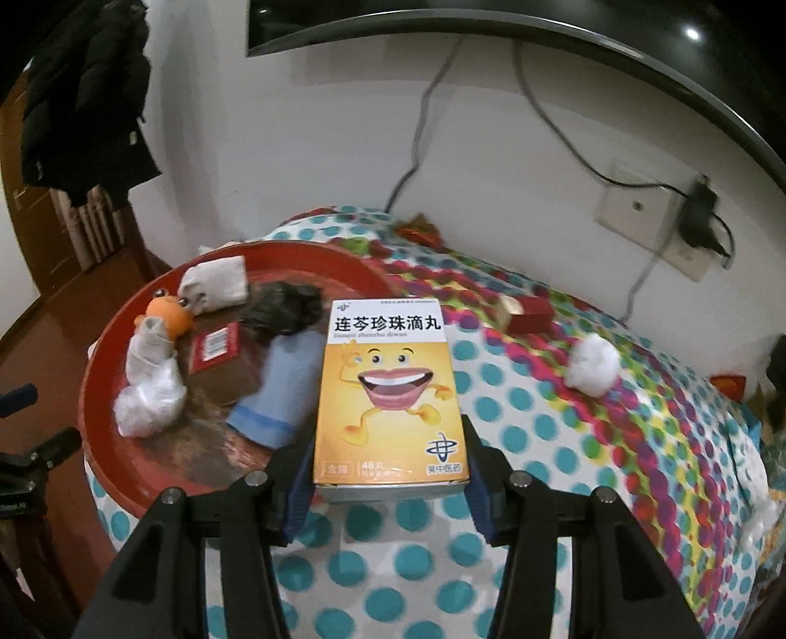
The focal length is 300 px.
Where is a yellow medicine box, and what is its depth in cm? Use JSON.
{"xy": [388, 392], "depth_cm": 10.8}
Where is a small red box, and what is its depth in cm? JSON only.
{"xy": [527, 311], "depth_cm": 28.8}
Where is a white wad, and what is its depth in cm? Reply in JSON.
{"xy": [593, 366], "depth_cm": 22.5}
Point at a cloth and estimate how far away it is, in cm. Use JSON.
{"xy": [541, 442], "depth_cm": 21.7}
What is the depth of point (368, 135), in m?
0.38
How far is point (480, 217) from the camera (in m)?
0.38
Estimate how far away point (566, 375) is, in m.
0.25
